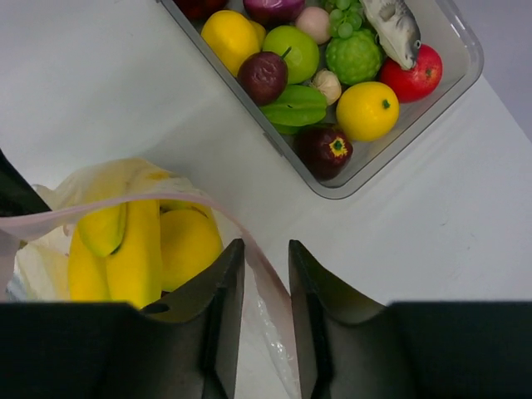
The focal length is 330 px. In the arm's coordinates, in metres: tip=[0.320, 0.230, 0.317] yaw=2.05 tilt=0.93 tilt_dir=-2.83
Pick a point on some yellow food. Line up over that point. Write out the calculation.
Yellow food: pixel (135, 265)
Where the gripper would land: (222, 226)
Gap right in the picture ≈ -0.070 m
Gap up in the picture ≈ -0.018 m
Picture right, in the arm's axes = (cos(yaw), sin(yaw)) = (cos(2.05), sin(2.05)) = (-0.461, 0.887)
Picture up, in the arm's axes = (-sin(yaw), cos(yaw)) = (-0.887, -0.461)
Move = gap right × picture right + gap up × picture up = -0.070 × (-0.461, 0.887) + (-0.018) × (-0.887, -0.461) = (0.048, -0.054) m
Goal = tip + move = (0.320, 0.230) + (0.048, -0.054) = (0.368, 0.176) m
Length of the move = √(0.048² + (-0.054)²) = 0.072 m
Lined up before moving (within 0.02 m)? 0.072 ≥ 0.02, so no
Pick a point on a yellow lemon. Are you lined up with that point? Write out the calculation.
Yellow lemon: pixel (368, 105)
Where the gripper would land: (222, 226)
Gap right in the picture ≈ 0.181 m
Gap up in the picture ≈ 0.153 m
Picture right, in the arm's axes = (cos(yaw), sin(yaw)) = (cos(2.05), sin(2.05)) = (-0.461, 0.887)
Picture up, in the arm's axes = (-sin(yaw), cos(yaw)) = (-0.887, -0.461)
Move = gap right × picture right + gap up × picture up = 0.181 × (-0.461, 0.887) + 0.153 × (-0.887, -0.461) = (-0.219, 0.090) m
Goal = tip + move = (0.320, 0.230) + (-0.219, 0.090) = (0.101, 0.320) m
Length of the move = √((-0.219)² + 0.090²) = 0.237 m
Lined up (within 0.02 m)? 0.237 ≥ 0.02, so no
